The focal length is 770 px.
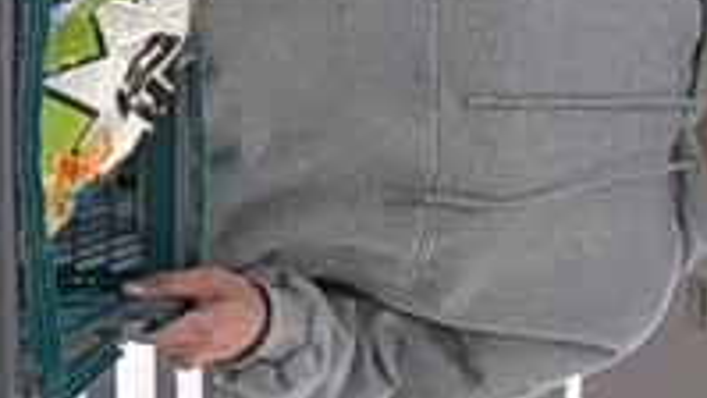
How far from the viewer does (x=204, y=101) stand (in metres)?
0.764

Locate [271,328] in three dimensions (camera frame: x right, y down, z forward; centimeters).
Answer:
(-7.6, 12.1, 70.5)

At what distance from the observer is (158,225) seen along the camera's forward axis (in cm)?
76.3

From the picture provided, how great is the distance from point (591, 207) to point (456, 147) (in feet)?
0.470

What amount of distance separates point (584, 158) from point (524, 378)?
237 mm

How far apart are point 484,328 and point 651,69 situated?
0.958 feet

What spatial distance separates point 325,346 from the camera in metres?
0.739

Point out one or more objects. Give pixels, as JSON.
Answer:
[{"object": "upright snack bag", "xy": [111, 83]}]

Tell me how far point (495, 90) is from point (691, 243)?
0.262 meters

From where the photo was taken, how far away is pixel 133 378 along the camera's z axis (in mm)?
3360

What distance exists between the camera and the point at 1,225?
1.138 feet

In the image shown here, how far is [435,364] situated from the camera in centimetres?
81.9

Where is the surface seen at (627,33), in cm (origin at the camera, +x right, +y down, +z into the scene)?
(25.2, -15.1, 76.1)

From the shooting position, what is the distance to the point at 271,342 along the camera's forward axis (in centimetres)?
70.5

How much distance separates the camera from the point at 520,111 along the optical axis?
739 millimetres
